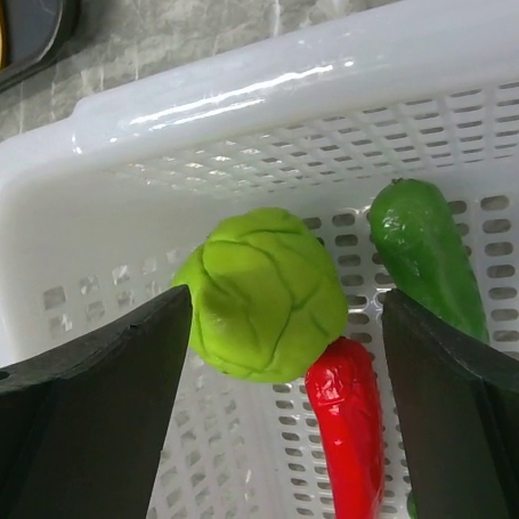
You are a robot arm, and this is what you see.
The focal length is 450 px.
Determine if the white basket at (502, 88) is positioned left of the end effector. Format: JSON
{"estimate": false}

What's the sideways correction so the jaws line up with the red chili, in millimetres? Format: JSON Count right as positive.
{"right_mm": 23}

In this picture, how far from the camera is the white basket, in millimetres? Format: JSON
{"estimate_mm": 97}

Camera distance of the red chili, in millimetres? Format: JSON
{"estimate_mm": 188}

